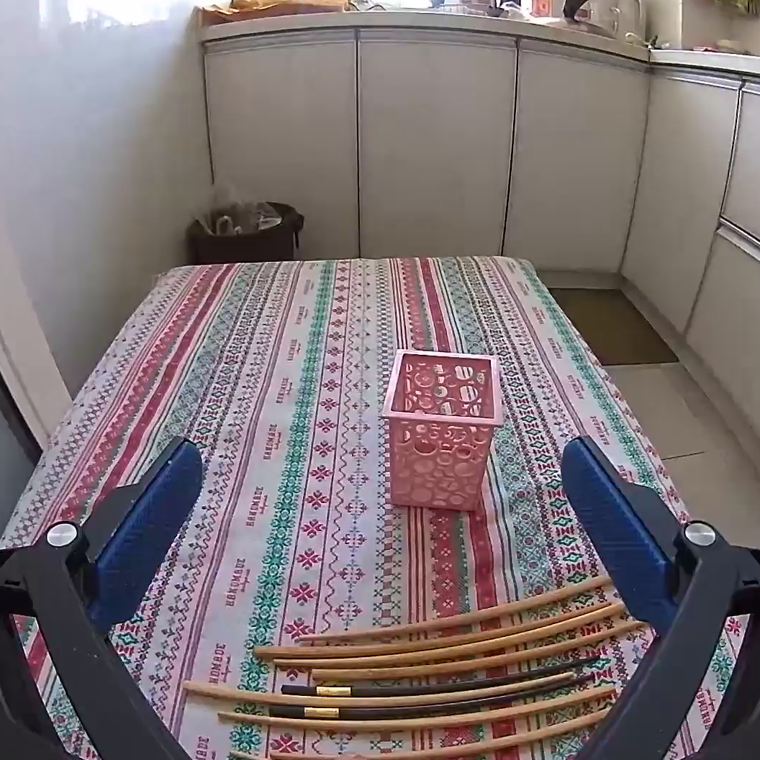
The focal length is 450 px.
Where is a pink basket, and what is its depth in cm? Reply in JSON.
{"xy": [426, 460], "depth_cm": 28.9}
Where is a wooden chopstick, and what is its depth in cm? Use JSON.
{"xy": [570, 591], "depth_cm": 24.2}
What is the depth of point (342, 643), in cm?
22.3
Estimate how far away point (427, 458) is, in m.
0.287
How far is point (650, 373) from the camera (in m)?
0.937
